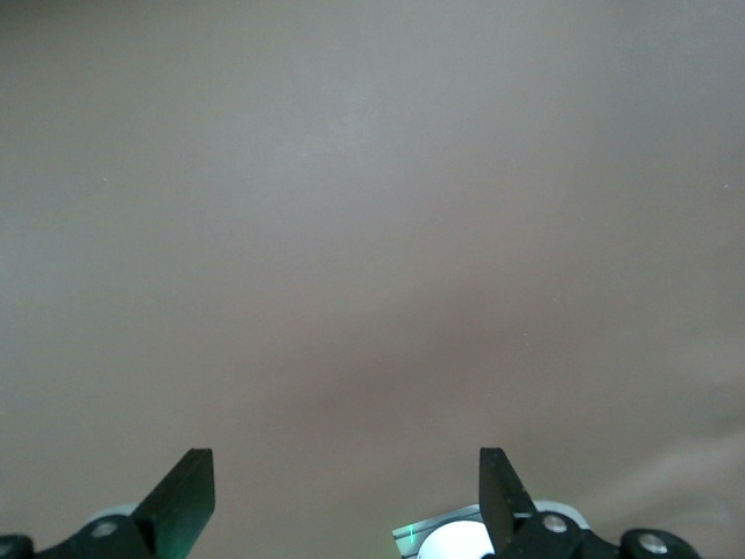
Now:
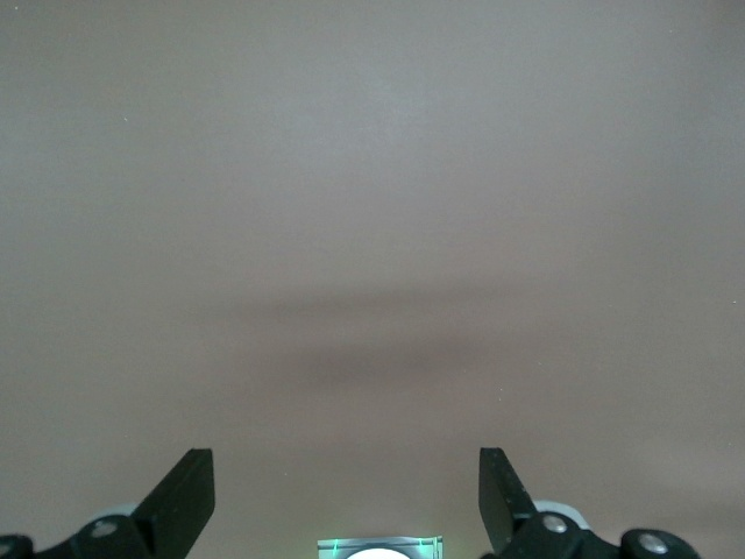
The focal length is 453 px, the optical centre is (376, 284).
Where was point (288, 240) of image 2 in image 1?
[283, 249]
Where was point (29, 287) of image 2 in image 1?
[59, 360]
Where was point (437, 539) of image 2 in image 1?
hidden
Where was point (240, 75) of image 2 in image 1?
[197, 109]
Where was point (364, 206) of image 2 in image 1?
[345, 196]
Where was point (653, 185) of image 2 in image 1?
[612, 98]
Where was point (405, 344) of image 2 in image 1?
[421, 316]
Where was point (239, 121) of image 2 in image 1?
[208, 151]
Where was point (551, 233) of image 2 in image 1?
[528, 171]
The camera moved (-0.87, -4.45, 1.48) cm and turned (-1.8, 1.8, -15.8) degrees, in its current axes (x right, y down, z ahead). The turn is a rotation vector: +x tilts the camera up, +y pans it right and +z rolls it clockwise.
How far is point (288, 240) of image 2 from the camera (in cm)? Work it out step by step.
Same point in image 1: (283, 249)
Lens distortion: small
Without the rotation = (283, 249) rotated by (1.8, -1.8, 15.8) degrees = (283, 208)
Shift in y = 208 - 240 = -32 px
Pixels from centre = 208 - 284 = -76 px
Depth = (focal length * move down - pixels from centre * move ahead) / shift = (453 * (-4.45) - (-76) * 1.48) / (-32) = (-2015.85 - (-112.48)) / (-32) = -1903.37 / (-32) = 59.5 cm
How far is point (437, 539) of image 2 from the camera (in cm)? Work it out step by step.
Same point in image 1: hidden, so can't triangulate
Depth by eye ~ 69.8 cm
